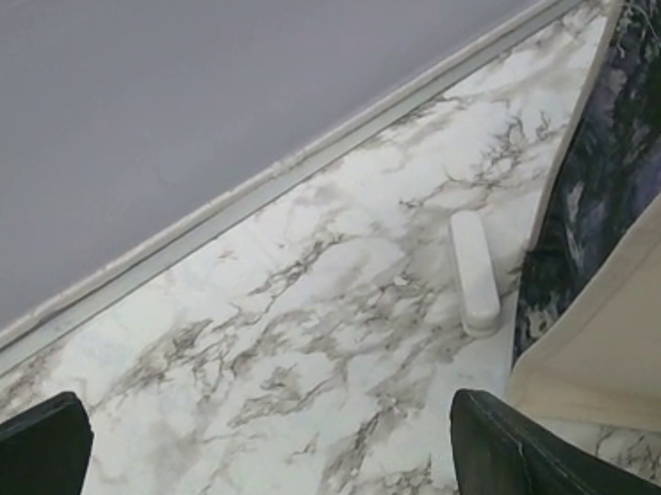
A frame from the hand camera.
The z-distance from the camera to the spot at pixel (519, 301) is 58.9 centimetres.
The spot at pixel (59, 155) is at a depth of 54.7 centimetres.
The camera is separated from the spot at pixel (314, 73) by 65.8 centimetres.
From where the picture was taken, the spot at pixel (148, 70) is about 54.7 centimetres away.
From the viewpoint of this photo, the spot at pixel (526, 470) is 10.1 centimetres away.
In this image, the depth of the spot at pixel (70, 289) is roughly 64.6 centimetres.
